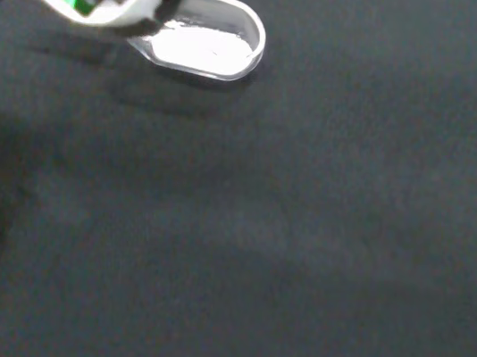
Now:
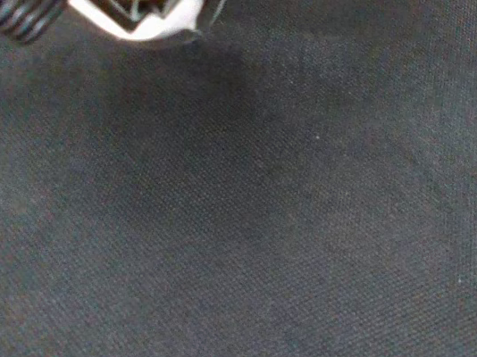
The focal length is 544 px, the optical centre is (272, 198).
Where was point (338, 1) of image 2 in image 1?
[247, 103]
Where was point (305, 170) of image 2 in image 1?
[221, 199]
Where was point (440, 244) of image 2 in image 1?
[285, 237]
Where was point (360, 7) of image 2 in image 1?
[259, 107]
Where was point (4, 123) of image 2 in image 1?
[66, 173]
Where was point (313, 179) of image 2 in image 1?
[225, 204]
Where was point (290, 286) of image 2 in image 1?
[209, 257]
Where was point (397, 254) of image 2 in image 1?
[263, 242]
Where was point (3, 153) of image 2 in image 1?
[66, 190]
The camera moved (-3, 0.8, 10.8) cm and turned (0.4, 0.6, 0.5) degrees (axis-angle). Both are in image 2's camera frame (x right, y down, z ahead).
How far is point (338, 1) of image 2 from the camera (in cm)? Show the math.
Match in image 1: (247, 103)
Lens distortion: small
Corrected for the turn = (247, 103) rotated by (-0.4, -0.6, -0.5) degrees = (241, 107)
Shift in y = 107 - 1 = 106 px
Pixels from centre = 107 - 198 = -91 px
Depth = (focal length · move down - pixels from centre · move ahead) / shift = (544 · 0.8 - (-91) · 10.8) / 106 = (435.2 - (-982.8)) / 106 = 1418 / 106 = 13.4 cm
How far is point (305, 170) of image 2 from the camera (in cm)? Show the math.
Match in image 1: (221, 199)
Lens distortion: small
Corrected for the turn = (221, 199) rotated by (-0.4, -0.6, -0.5) degrees = (215, 203)
Shift in x = 215 - 305 = -90 px
Pixels from centre = 215 - 272 = -57 px
Depth = (focal length · move right - pixels from centre · move ahead) / shift = (544 · (-3) - (-57) · 10.8) / (-90) = (-1632 - (-615.6)) / (-90) = -1016.4 / (-90) = 11.3 cm
